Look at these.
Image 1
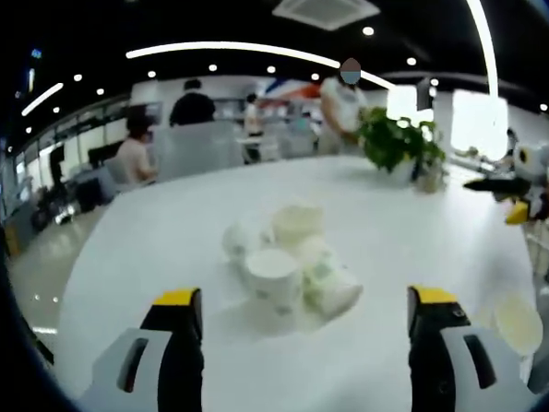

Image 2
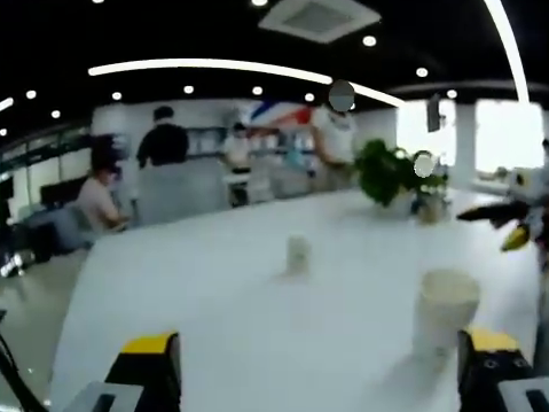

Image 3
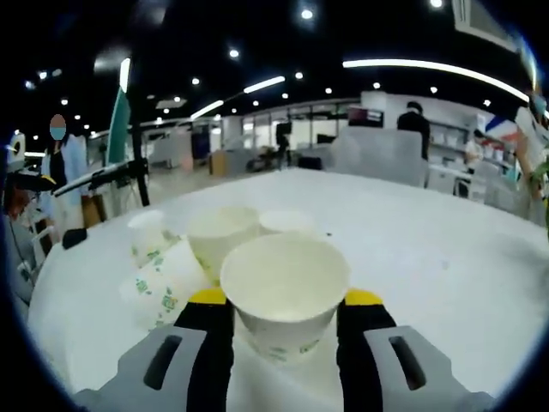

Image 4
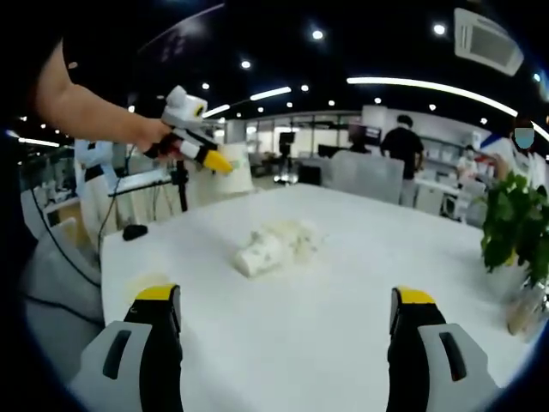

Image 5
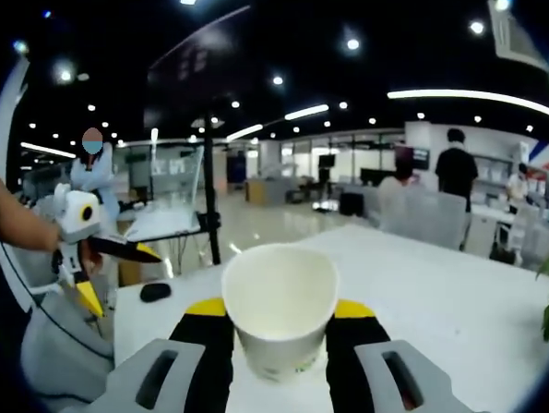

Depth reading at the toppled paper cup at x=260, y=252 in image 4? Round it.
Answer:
That's 34 cm.
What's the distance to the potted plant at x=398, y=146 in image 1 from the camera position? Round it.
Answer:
About 57 cm from the camera.
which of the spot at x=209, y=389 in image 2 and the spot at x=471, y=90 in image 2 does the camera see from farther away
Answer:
The spot at x=471, y=90 in image 2 is further.
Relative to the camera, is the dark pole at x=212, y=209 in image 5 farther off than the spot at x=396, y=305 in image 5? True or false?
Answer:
true
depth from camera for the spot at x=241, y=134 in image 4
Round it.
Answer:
Close to 552 cm.
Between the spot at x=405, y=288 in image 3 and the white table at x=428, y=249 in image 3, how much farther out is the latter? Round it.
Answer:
Something like 6 cm.
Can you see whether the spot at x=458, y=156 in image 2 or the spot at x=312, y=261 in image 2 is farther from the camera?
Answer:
It would be the spot at x=458, y=156 in image 2.
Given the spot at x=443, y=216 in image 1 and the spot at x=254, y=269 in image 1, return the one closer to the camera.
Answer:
The spot at x=254, y=269 in image 1 is the nearer one.
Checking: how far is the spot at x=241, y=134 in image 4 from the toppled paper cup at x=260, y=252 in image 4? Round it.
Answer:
That's roughly 589 cm.
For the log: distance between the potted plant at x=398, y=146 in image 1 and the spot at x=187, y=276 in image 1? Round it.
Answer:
Straight line: 72 cm.
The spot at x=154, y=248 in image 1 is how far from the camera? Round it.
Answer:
Its depth is about 35 cm.
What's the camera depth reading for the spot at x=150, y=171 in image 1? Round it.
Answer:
Looks like 161 cm.
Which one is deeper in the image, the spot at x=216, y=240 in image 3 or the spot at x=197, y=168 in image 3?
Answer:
The spot at x=197, y=168 in image 3, by depth.
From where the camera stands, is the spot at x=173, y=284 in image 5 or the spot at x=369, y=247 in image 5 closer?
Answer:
I'd say the spot at x=173, y=284 in image 5.
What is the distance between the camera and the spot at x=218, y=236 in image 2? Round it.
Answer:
The camera is 79 cm from the spot at x=218, y=236 in image 2.
